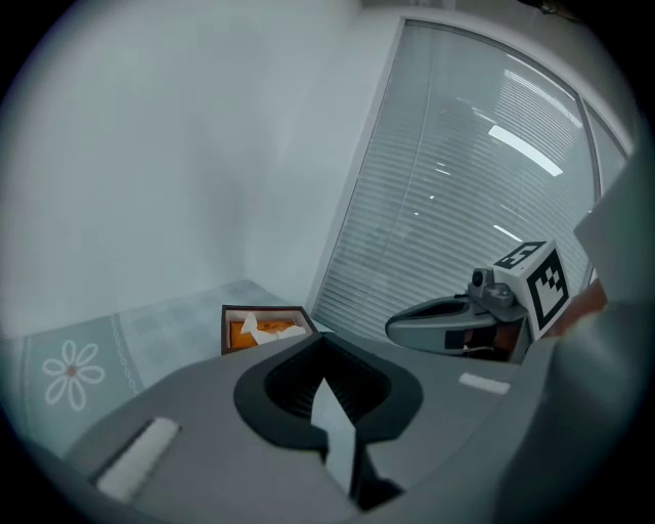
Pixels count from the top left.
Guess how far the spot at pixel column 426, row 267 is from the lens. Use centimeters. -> 41 centimeters.
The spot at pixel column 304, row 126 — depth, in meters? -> 0.47 meters.
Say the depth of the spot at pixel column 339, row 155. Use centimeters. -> 45 centimeters.
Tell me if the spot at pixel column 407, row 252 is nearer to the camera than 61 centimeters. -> Yep.
